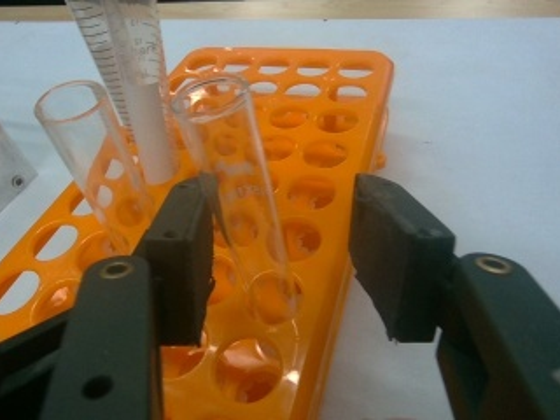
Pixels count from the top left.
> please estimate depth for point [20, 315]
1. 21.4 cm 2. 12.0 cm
2
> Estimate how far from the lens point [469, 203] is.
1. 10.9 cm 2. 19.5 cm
2
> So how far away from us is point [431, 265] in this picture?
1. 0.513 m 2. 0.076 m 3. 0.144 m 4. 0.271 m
2
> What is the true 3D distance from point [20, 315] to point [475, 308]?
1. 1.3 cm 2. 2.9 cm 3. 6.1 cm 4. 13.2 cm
4
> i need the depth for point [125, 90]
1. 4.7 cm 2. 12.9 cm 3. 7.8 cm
2
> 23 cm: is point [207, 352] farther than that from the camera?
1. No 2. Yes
1
